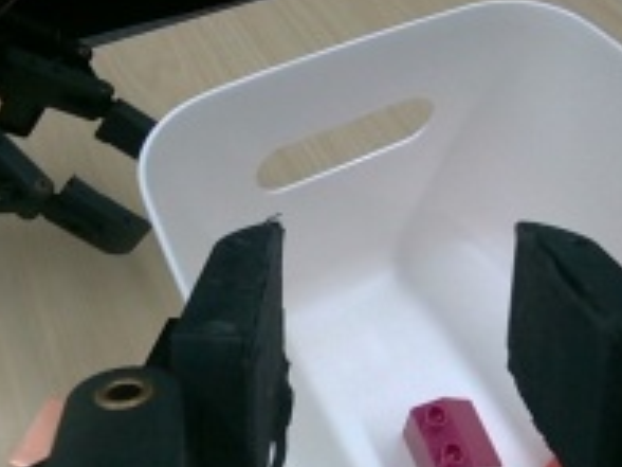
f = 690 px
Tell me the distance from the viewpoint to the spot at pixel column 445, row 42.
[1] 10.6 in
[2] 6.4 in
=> 1
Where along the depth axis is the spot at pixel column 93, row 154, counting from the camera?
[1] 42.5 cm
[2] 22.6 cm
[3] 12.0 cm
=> 1
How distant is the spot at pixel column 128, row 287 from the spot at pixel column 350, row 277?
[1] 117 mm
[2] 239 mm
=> 1
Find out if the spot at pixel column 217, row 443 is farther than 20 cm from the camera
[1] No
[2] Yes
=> 1
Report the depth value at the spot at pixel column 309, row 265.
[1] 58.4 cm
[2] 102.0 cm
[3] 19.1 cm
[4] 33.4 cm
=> 4
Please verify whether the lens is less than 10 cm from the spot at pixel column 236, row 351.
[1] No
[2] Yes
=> 2
